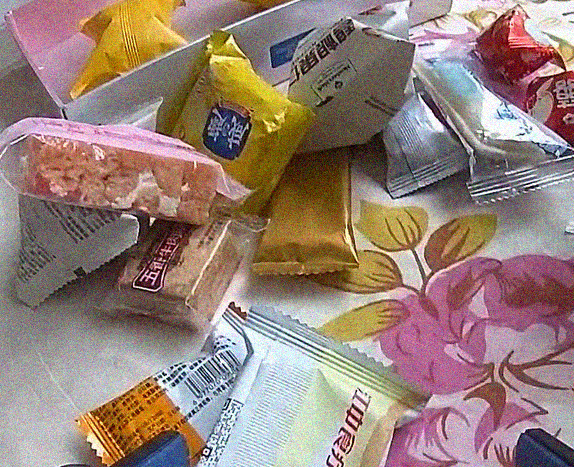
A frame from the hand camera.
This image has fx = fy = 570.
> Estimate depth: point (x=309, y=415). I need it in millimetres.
Depth: 153 millimeters.
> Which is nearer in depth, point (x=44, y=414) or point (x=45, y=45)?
Point (x=44, y=414) is closest.
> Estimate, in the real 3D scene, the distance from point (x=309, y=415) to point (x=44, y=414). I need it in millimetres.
They're about 105 millimeters apart.
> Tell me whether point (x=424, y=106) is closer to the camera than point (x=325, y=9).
yes
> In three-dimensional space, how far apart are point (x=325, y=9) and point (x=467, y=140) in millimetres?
About 123 millimeters, straight-line.
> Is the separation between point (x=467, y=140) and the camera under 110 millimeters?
no
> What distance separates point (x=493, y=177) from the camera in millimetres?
Looks like 220 millimeters.
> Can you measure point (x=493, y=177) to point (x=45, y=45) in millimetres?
Close to 340 millimeters.
